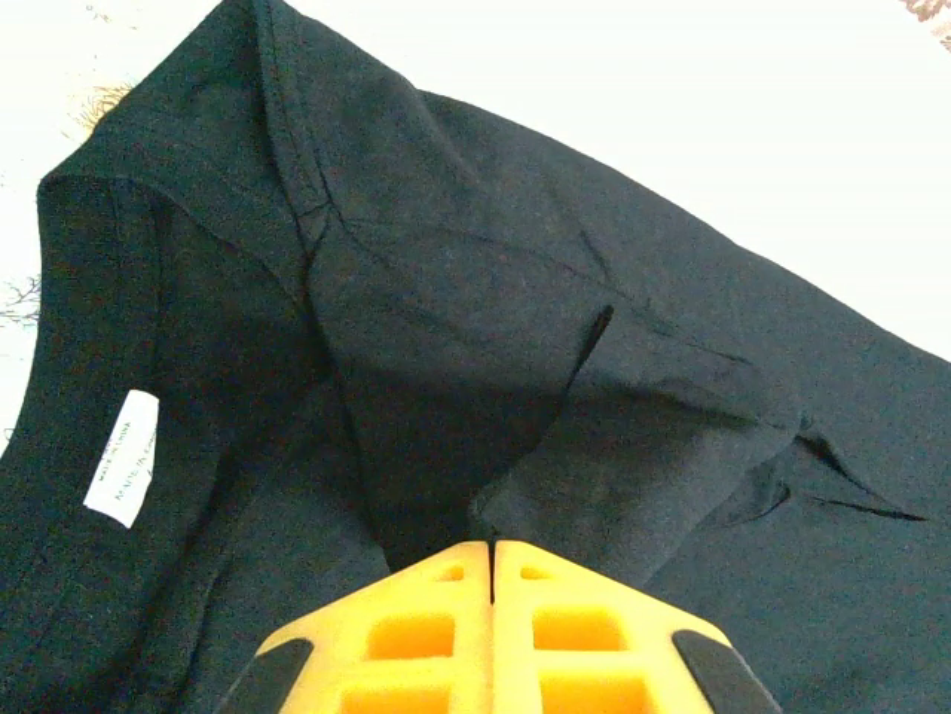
In which direction, right or left, would the white label @ [124, 475] travel across the frame if it were brought toward the middle? right
Which side of the white label @ [124, 475] would you tap to send it toward the middle of the picture, right or left? left
